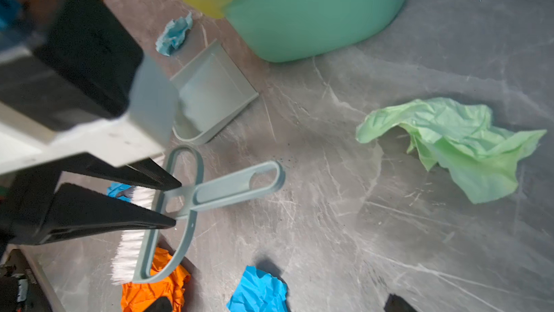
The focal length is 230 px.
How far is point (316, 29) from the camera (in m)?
0.22
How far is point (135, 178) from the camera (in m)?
0.17
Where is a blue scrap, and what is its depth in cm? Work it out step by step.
Pixel: (169, 41)
Opposite edges: (161, 53), (184, 18)
Size in pixels = √((184 - 161)² + (53 - 18)²) = 42 px
Physical size ≈ 6.6 cm
Depth = focal length · physical size / size in pixels = 230 · 6.6 / 42 = 36.1 cm
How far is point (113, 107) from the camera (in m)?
0.07
